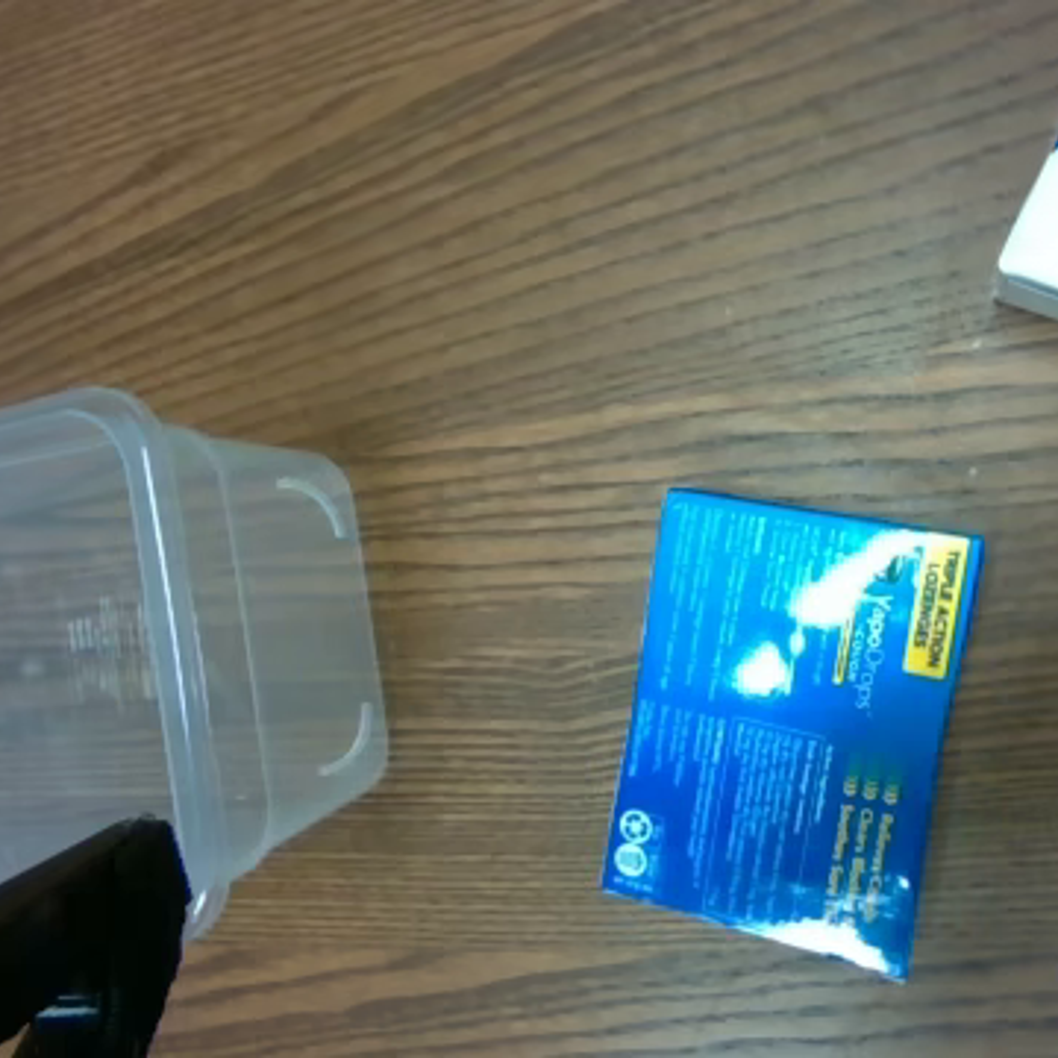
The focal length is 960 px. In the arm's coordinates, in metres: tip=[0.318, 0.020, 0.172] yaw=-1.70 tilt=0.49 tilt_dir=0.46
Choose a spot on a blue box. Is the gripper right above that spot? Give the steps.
Blue box: pixel (812, 603)
Spot straight below the gripper: (797, 652)
Gap right in the picture: about 0.003 m
Gap up in the picture: about 0.013 m
Picture right, in the arm's axes = (cos(yaw), sin(yaw)) = (cos(-1.70), sin(-1.70)) = (-0.129, -0.992)
Picture up, in the arm's axes = (-sin(yaw), cos(yaw)) = (0.992, -0.129)
Move = gap right * picture right + gap up * picture up = 0.003 * (-0.129, -0.992) + 0.013 * (0.992, -0.129) = (0.013, -0.005) m
New position = tip + move = (0.318, 0.020) + (0.013, -0.005) = (0.331, 0.015) m
Distance to move = sqrt(0.013^2 + (-0.005)^2) = 0.014 m
Lined up (within 0.02 m)? 0.014 < 0.02, so yes
